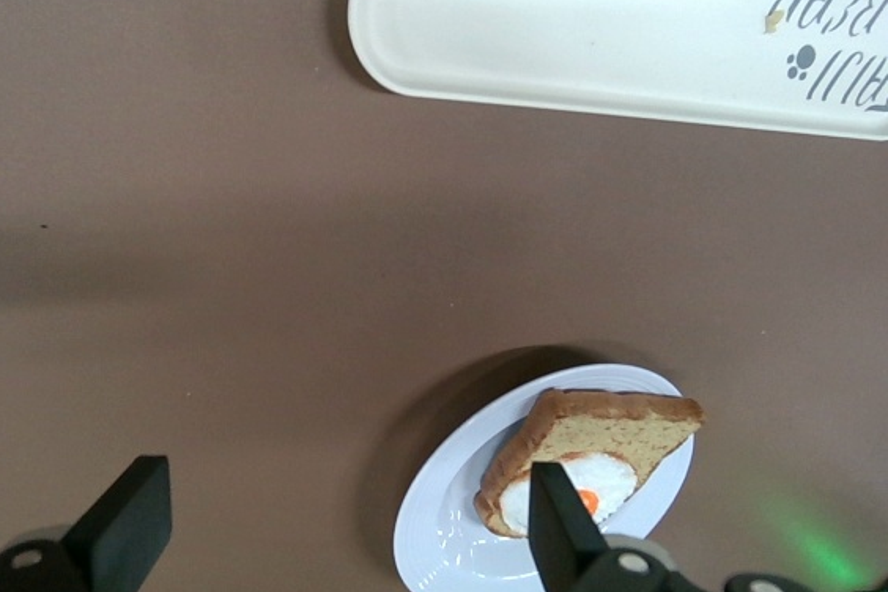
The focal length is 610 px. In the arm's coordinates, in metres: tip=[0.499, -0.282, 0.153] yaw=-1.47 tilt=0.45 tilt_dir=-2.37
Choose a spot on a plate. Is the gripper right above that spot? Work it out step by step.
Plate: at (455, 542)
Spot straight below the gripper: (272, 258)
Offset right in the image: about 0.098 m
Offset up in the image: about -0.221 m
Image right, in the arm's axes = (cos(yaw), sin(yaw)) = (cos(-1.47), sin(-1.47)) = (0.101, -0.995)
Image up, in the arm's axes = (-sin(yaw), cos(yaw)) = (0.995, 0.101)
Move = offset right * image right + offset up * image up = 0.098 * (0.101, -0.995) + (-0.221) * (0.995, 0.101) = (-0.210, -0.120) m
Target = tip + move = (0.499, -0.282) + (-0.210, -0.120) = (0.289, -0.402) m
Distance to move = sqrt((-0.210)^2 + (-0.120)^2) = 0.242 m
Lined up (within 0.02 m)? 0.242 >= 0.02, so no
